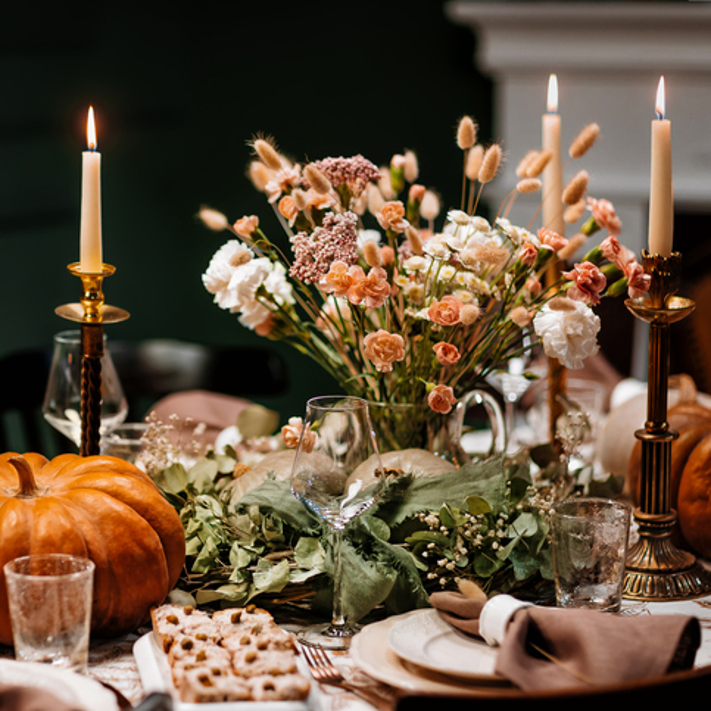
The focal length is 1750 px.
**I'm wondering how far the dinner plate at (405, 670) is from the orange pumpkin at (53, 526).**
approximately 0.31 m

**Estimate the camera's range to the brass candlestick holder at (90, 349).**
approximately 1.59 m

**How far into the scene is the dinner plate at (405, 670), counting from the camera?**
approximately 1.39 m

